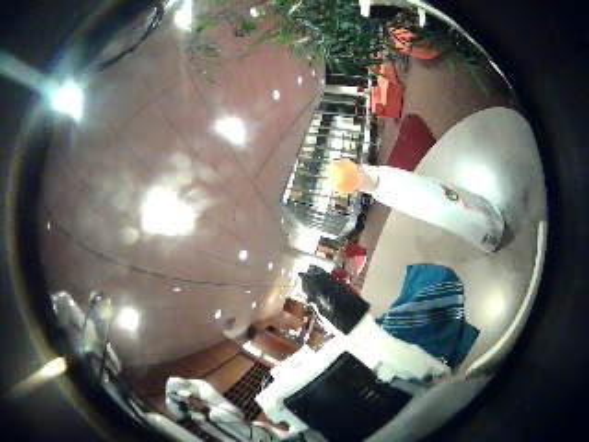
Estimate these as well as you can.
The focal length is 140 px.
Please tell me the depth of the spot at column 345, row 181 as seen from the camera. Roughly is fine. 5 in.
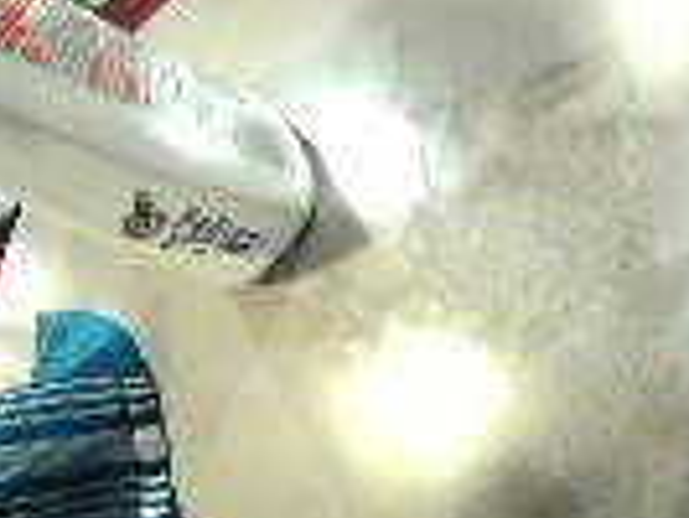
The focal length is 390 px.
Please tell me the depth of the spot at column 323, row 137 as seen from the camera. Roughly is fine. 6 in.
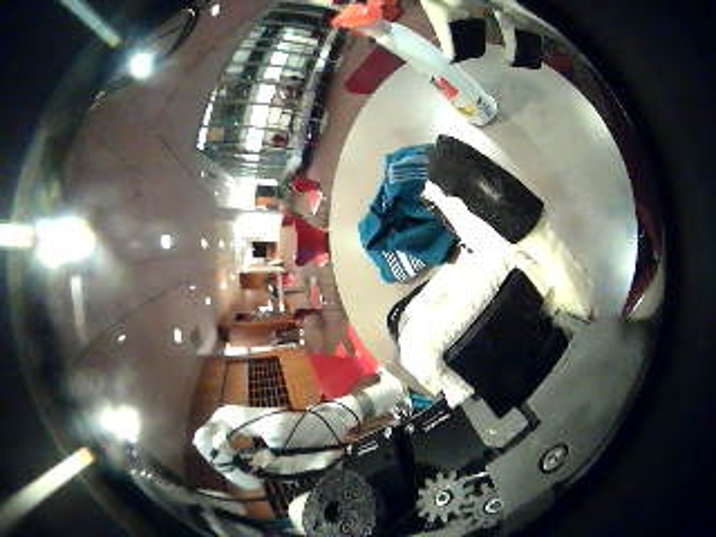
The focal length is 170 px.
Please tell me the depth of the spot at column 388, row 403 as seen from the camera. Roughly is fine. 17 in.
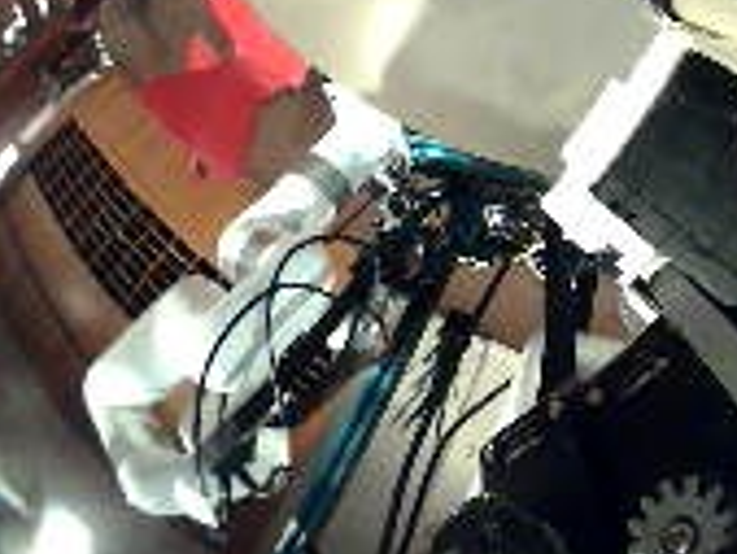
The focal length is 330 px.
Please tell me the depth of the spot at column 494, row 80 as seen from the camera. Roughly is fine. 10 in.
